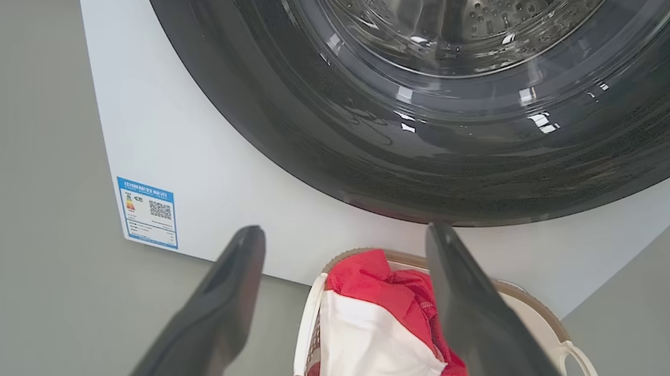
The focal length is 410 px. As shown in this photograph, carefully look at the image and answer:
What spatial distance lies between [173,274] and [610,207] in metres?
0.50

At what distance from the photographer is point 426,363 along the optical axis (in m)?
0.39

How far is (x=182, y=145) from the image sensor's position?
1.421 ft

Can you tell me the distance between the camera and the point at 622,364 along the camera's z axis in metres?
0.61

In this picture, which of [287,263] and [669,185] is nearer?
[669,185]

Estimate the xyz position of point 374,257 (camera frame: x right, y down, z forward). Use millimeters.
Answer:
(44, 76, 440)

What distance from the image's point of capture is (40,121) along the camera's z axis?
61.5 cm

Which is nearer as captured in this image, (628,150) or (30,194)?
(628,150)

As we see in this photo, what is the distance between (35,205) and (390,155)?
18.31 inches

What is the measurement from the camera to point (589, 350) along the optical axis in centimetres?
61.2

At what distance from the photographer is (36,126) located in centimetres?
60.8

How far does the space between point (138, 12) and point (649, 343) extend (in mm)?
889

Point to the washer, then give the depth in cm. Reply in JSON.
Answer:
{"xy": [187, 129], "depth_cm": 41.8}

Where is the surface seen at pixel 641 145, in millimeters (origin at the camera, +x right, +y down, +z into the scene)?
(256, -36, 325)

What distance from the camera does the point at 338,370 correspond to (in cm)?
38.9

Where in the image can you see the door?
(278, 89)

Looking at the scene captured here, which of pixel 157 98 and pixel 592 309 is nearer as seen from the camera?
pixel 157 98

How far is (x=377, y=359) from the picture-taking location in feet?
1.29

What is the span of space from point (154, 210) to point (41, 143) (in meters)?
0.24
